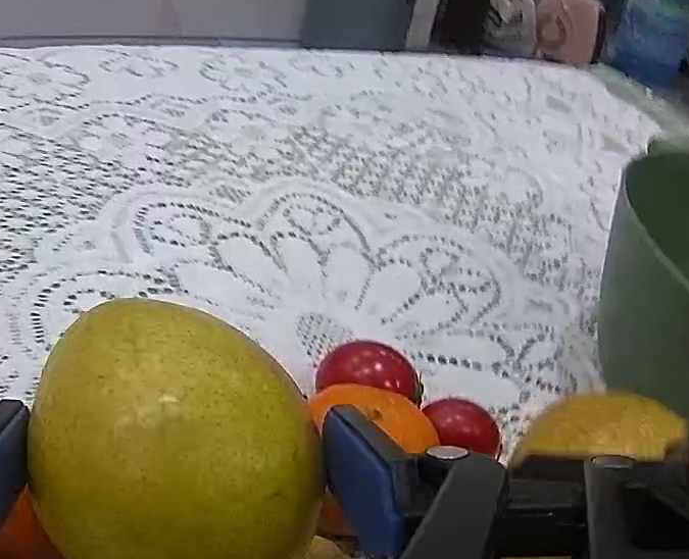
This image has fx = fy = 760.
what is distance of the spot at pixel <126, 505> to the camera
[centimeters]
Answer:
11.9 centimeters.
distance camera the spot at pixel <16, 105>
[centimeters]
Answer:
39.8 centimeters.
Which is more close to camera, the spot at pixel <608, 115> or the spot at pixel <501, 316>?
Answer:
The spot at pixel <501, 316>.
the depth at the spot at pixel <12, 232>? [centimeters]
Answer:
30.4 centimeters.
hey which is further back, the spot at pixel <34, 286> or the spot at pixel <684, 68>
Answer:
The spot at pixel <684, 68>.
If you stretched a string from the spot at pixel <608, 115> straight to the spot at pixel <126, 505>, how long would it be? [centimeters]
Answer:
60.6 centimeters.
